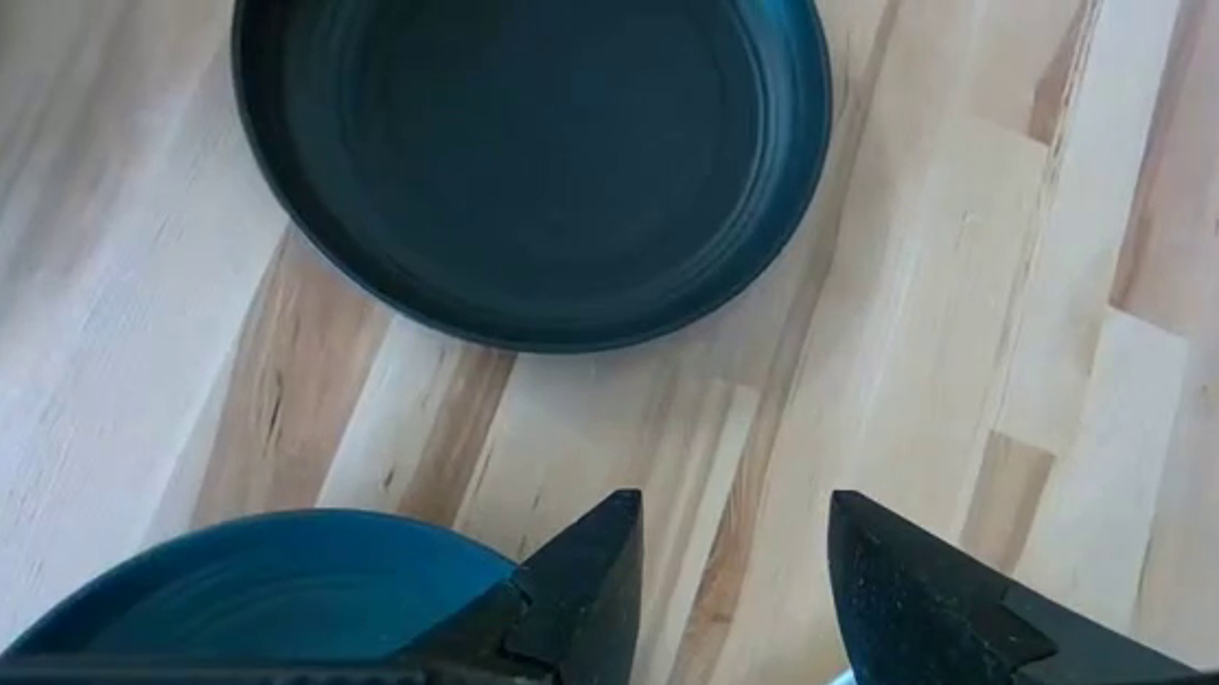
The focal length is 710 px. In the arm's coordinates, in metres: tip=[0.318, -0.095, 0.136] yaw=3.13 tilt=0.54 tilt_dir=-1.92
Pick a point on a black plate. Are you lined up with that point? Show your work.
Black plate: at (541, 156)
Where the gripper would land: (631, 516)
Error right in the picture ≈ -0.035 m
Error up in the picture ≈ 0.127 m
Picture right, in the arm's axes = (cos(yaw), sin(yaw)) = (cos(3.13), sin(3.13)) = (-1.000, 0.012)
Picture up, in the arm's axes = (-sin(yaw), cos(yaw)) = (-0.012, -1.000)
Move = error right × picture right + error up × picture up = -0.035 × (-1.000, 0.012) + 0.127 × (-0.012, -1.000) = (0.033, -0.127) m
New position = tip + move = (0.318, -0.095) + (0.033, -0.127) = (0.351, -0.222) m
Distance to move = √(0.033² + (-0.127)²) = 0.131 m
Lined up (within 0.02 m)? 0.131 ≥ 0.02, so no
